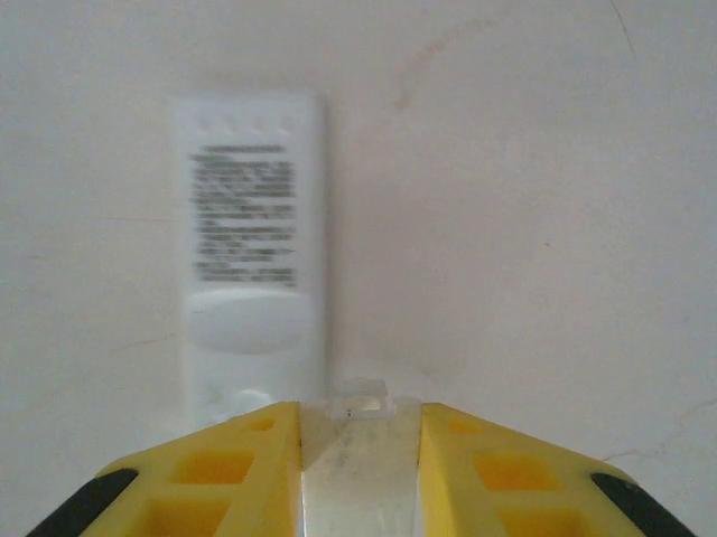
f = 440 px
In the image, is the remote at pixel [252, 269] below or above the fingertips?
Above

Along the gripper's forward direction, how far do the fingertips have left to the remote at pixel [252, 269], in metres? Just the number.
0.057

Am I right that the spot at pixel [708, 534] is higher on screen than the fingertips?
No

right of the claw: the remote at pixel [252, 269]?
No

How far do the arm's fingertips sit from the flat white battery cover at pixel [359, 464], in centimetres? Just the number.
0.8

